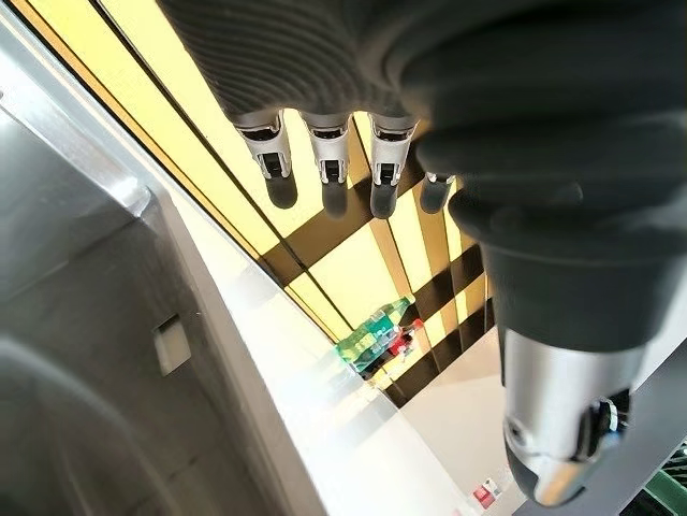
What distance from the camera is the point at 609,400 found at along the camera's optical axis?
68mm

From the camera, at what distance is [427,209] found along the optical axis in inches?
6.66

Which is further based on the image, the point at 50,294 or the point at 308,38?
the point at 50,294

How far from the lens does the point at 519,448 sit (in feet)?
0.278

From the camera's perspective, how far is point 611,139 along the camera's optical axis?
46 mm

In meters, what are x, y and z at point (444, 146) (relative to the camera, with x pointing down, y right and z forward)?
(-0.023, 0.017, 0.061)

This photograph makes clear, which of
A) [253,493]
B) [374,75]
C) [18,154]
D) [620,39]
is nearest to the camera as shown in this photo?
[620,39]

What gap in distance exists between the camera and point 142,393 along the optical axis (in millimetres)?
232

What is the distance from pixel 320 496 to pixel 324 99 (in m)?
0.166

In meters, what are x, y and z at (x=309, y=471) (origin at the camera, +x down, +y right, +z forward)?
(0.097, -0.020, 0.168)

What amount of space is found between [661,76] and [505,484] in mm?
1061

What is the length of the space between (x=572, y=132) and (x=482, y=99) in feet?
0.045

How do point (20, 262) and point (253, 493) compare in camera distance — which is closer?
point (253, 493)

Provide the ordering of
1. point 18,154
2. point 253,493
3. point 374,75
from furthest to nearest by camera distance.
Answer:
point 18,154, point 253,493, point 374,75

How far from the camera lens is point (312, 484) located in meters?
0.162

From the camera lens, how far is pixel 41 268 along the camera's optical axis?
28.6cm

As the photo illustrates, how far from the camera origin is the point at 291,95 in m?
0.076

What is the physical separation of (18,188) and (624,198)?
0.347 metres

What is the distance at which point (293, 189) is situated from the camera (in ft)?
0.531

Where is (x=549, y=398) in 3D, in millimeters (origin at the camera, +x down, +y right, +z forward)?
(26, 43, 72)

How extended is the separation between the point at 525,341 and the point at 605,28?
53 millimetres

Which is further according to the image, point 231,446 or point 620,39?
point 231,446

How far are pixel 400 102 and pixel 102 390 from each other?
0.934ft
